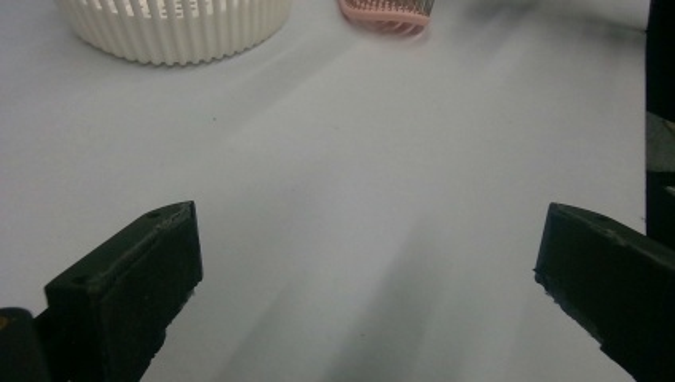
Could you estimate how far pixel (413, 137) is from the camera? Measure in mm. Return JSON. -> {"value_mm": 204}
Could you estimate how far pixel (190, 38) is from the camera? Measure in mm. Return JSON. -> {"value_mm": 191}
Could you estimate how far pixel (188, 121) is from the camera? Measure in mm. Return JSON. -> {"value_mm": 183}
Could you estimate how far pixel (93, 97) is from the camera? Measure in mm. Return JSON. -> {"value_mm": 182}
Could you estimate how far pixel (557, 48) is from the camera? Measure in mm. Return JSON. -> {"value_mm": 305}
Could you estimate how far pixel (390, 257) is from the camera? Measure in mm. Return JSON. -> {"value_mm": 154}
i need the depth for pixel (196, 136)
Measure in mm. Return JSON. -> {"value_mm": 178}
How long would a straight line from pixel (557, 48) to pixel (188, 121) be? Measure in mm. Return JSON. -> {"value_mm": 314}
